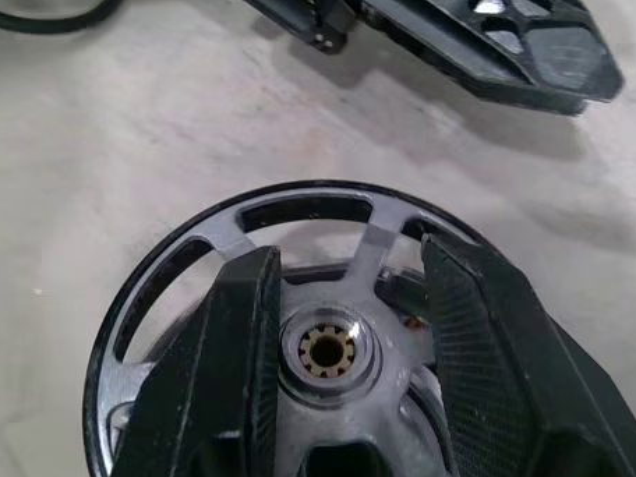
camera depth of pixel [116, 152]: 16.4 cm
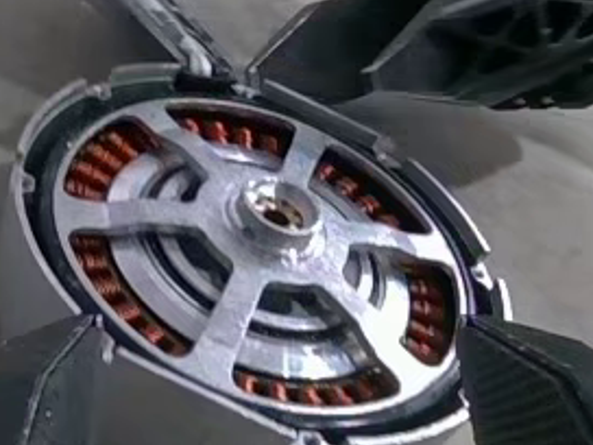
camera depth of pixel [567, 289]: 22.6 cm
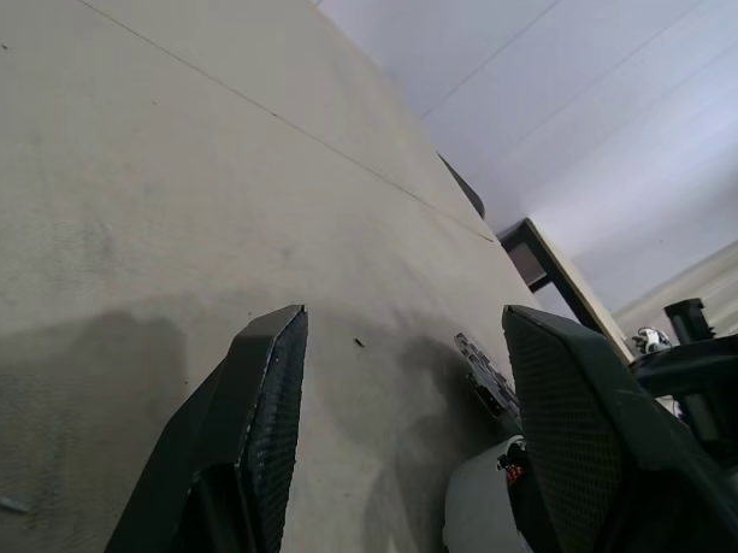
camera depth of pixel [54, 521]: 7.7 cm
